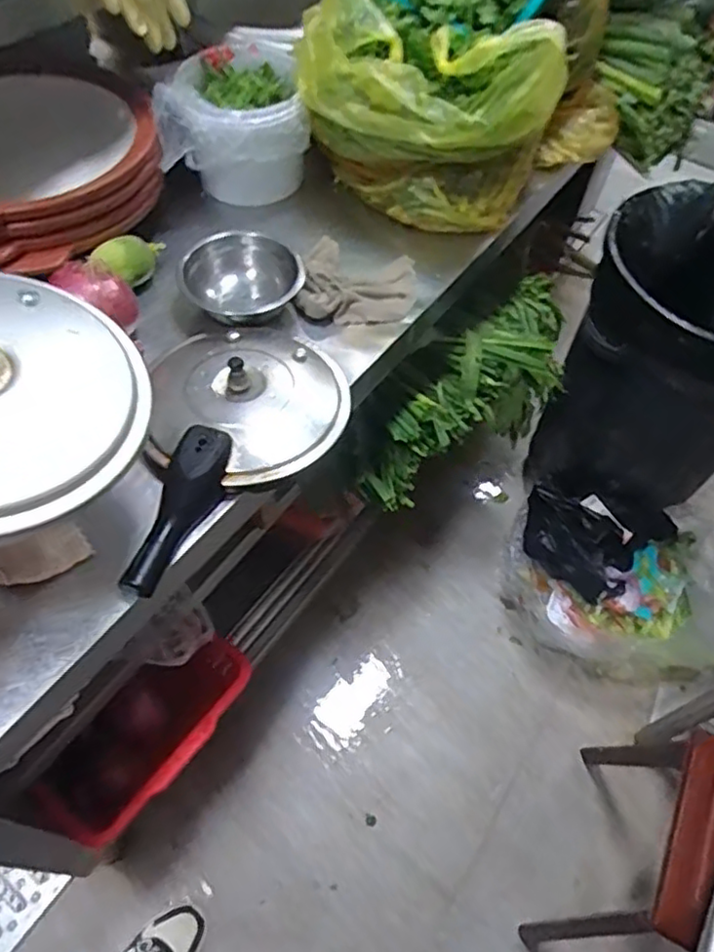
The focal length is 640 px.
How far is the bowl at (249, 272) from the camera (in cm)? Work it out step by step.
Edge pixels: (180, 278), (305, 278)
Physical size ~ 17.8 cm
Size in the image = 305 - 180 = 125 px
Depth = focal length * physical size / size in the image = 640 * 17.8 / 125 = 91.1 cm
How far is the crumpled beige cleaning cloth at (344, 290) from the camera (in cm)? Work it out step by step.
Edge pixels: (294, 300), (415, 300)
Physical size ~ 17.9 cm
Size in the image = 415 - 294 = 121 px
Depth = focal length * physical size / size in the image = 640 * 17.9 / 121 = 94.7 cm
